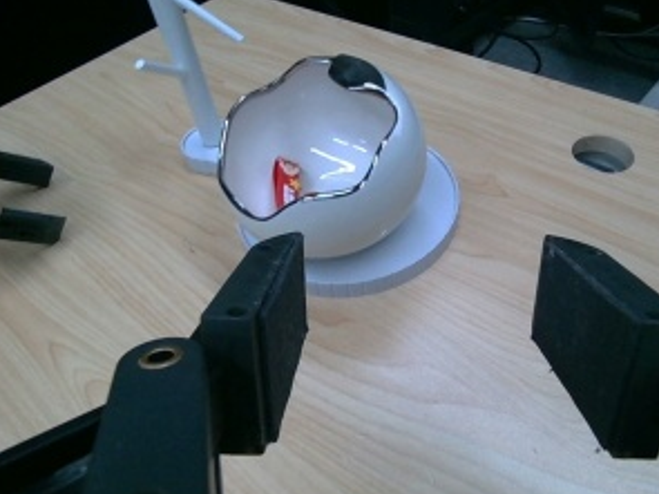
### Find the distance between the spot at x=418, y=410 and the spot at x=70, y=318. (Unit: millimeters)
About 245 millimeters.

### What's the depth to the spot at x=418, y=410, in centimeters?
About 26.9 centimeters.

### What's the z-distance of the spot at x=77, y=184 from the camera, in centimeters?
45.1 centimeters.

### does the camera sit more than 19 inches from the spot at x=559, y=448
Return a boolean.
False

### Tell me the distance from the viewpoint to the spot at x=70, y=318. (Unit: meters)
I'd estimate 0.351 meters.

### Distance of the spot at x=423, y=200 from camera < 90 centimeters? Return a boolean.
True

